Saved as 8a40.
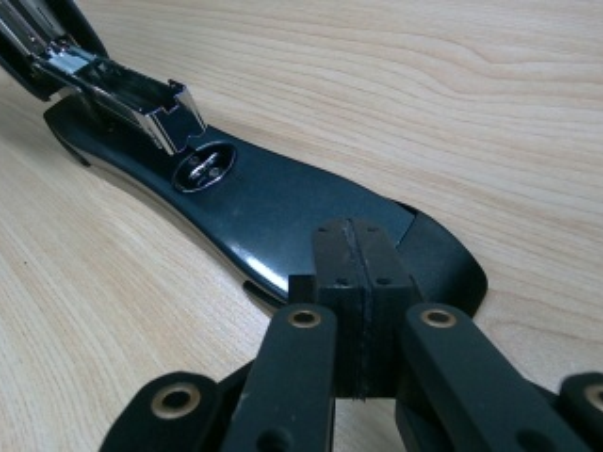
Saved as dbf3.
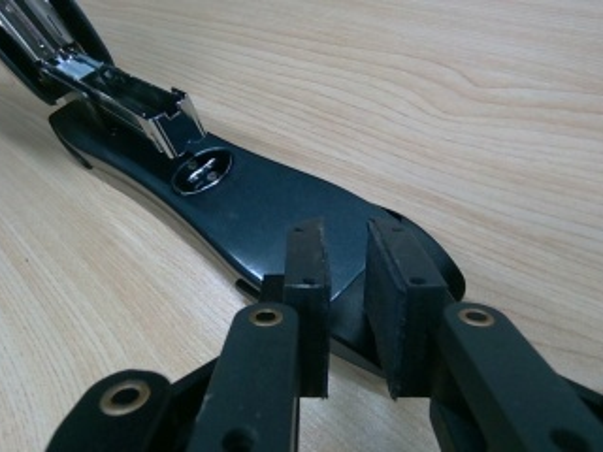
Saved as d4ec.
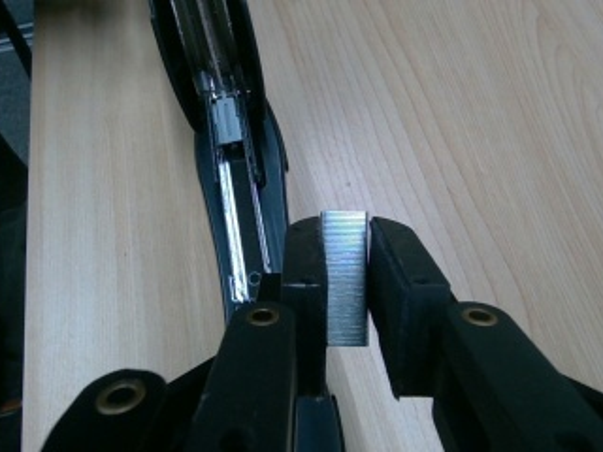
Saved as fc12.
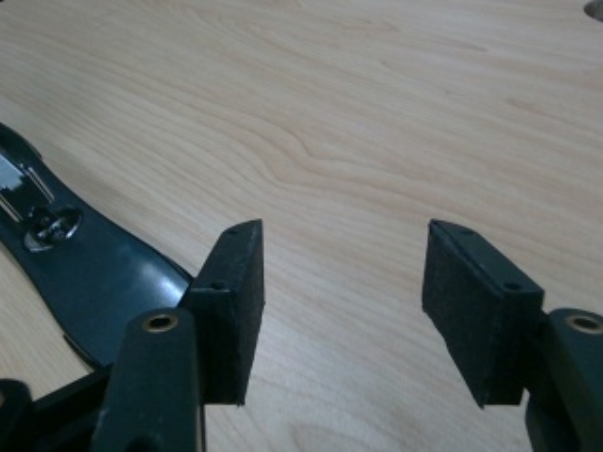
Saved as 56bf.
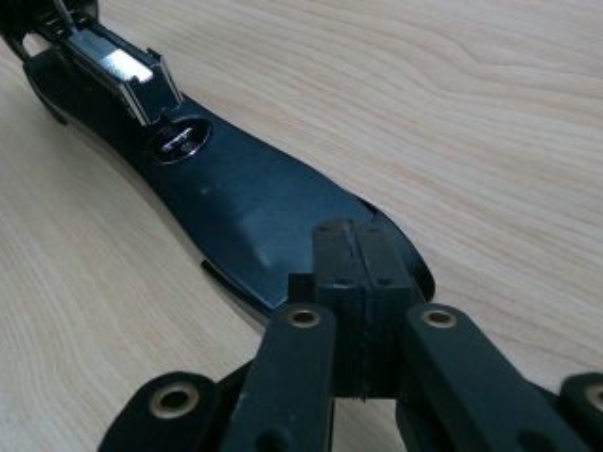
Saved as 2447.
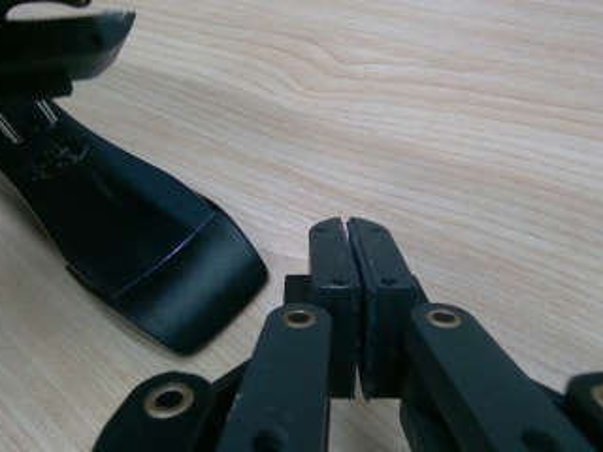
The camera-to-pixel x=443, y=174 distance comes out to 15 centimeters.
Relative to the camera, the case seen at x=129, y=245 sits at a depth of 14 centimeters.
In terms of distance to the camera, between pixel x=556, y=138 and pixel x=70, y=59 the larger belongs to pixel x=556, y=138.
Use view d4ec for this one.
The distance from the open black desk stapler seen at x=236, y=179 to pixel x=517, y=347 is 16 centimeters.
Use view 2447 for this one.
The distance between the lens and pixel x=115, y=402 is 12 centimeters.
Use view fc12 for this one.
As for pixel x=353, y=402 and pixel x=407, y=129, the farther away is pixel x=407, y=129.
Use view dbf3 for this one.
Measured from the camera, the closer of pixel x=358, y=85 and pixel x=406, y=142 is pixel x=406, y=142.
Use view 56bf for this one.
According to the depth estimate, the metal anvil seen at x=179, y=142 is 16 centimeters from the camera.
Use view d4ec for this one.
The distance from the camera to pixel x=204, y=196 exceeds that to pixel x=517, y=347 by 17 centimeters.
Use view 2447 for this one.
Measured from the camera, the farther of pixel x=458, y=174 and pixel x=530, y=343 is pixel x=458, y=174.
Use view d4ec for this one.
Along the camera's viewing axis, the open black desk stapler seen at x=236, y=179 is 20 centimeters out.
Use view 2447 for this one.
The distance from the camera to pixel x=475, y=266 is 13 centimeters.
